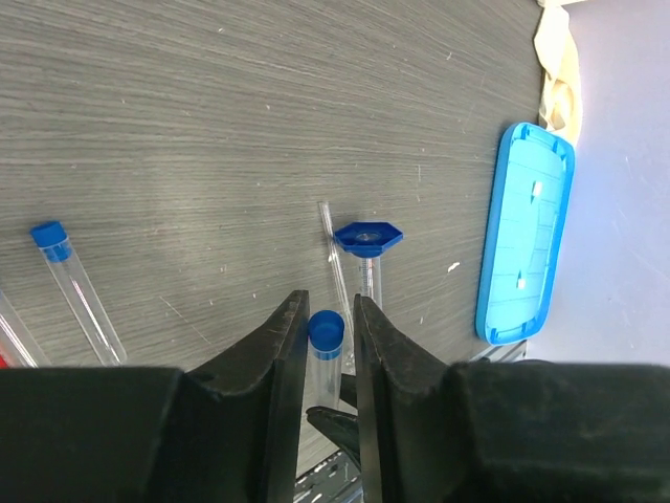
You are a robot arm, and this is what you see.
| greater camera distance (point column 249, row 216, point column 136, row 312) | point column 249, row 216 |
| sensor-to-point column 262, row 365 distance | 8.1 cm |
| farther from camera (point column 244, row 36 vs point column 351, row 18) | point column 351, row 18 |
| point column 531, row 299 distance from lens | 71.1 cm |
